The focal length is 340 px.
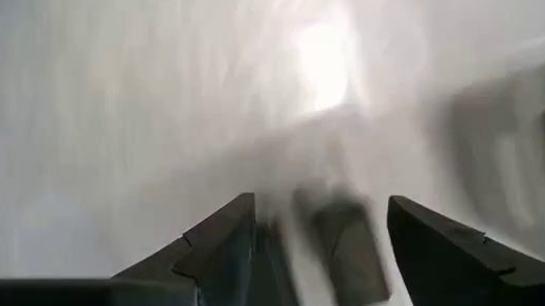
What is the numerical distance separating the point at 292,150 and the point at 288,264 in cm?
8.4

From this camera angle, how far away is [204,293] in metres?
0.061

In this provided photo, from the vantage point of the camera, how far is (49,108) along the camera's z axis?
24.5 centimetres

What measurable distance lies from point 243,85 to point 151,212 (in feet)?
0.372

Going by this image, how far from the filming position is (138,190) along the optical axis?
9.75 inches

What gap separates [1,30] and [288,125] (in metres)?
0.210

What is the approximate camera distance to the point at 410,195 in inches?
9.99

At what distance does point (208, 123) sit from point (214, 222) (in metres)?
0.172

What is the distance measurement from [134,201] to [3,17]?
156mm

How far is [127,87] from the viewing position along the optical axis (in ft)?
0.804

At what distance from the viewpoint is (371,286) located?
224 millimetres

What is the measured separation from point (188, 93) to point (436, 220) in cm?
20.1

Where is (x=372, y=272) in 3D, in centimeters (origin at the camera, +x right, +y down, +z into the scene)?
(6.8, 8.1, 22.6)

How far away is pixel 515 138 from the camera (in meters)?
0.243

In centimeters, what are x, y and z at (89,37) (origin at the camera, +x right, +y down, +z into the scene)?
(-12.9, -8.2, 24.3)

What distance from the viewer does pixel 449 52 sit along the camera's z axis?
0.815 ft

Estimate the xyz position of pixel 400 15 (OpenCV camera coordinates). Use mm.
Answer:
(95, -103, 246)

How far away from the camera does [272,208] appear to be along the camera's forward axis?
9.87 inches
